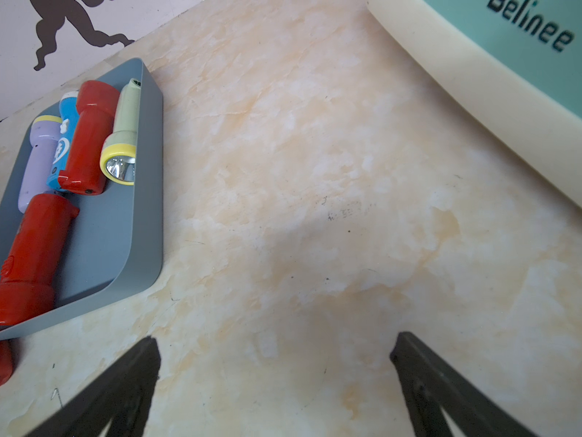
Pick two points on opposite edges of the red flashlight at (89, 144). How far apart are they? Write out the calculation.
Physical span ≈ 12.5 cm
Endpoints: (78, 193), (104, 83)
Apparent span = √((104 - 78)² + (193 - 83)²) = 113 px
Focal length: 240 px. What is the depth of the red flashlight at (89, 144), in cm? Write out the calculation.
Distance = focal length × physical span / apparent span = 240 × 12.5 / 113 = 26.5 cm
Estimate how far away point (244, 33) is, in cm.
31.8
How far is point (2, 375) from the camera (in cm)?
21.9
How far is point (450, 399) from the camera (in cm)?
6.7
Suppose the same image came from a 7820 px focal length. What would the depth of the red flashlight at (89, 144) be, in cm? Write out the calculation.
Distance = focal length × physical span / apparent span = 7820 × 12.5 / 113 = 865.0 cm
